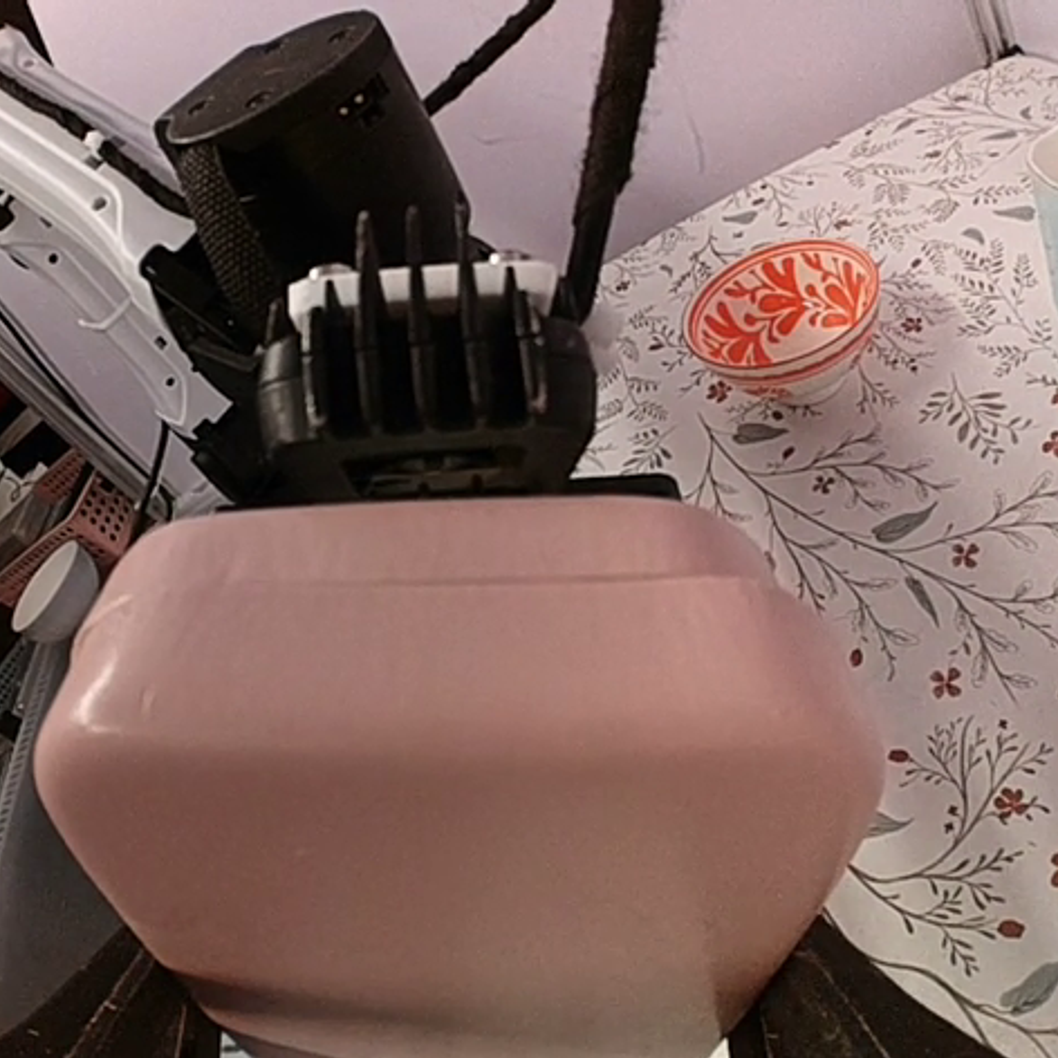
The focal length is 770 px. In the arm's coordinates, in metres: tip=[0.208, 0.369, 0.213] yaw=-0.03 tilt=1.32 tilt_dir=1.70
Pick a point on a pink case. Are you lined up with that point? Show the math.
Pink case: pixel (467, 785)
Going straight down, the gripper lands at: (472, 923)
Offset right in the image ~ 0.025 m
Offset up in the image ~ -0.005 m, ignoring height (the point only appears above the landing spot because of the viewpoint)
Image right, in the arm's axes = (cos(yaw), sin(yaw)) = (cos(-0.03), sin(-0.03)) = (1.000, -0.030)
Image up, in the arm's axes = (-sin(yaw), cos(yaw)) = (0.030, 1.000)
Move = offset right * image right + offset up * image up = 0.025 * (1.000, -0.030) + (-0.005) * (0.030, 1.000) = (0.025, -0.006) m
Goal = tip + move = (0.208, 0.369) + (0.025, -0.006) = (0.233, 0.363) m
Distance to move = sqrt(0.025**2 + (-0.006)**2) = 0.026 m
Lined up (within 0.02 m)? 0.026 >= 0.02, so no
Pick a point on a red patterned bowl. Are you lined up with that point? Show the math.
Red patterned bowl: pixel (796, 303)
Going straight down, the gripper lands at: (472, 923)
Offset right in the image ~ 0.129 m
Offset up in the image ~ 0.361 m
Image right, in the arm's axes = (cos(yaw), sin(yaw)) = (cos(-0.03), sin(-0.03)) = (1.000, -0.030)
Image up, in the arm's axes = (-sin(yaw), cos(yaw)) = (0.030, 1.000)
Move = offset right * image right + offset up * image up = 0.129 * (1.000, -0.030) + 0.361 * (0.030, 1.000) = (0.140, 0.357) m
Goal = tip + move = (0.208, 0.369) + (0.140, 0.357) = (0.348, 0.726) m
Distance to move = sqrt(0.140**2 + 0.357**2) = 0.383 m
Lined up (within 0.02 m)? 0.383 >= 0.02, so no
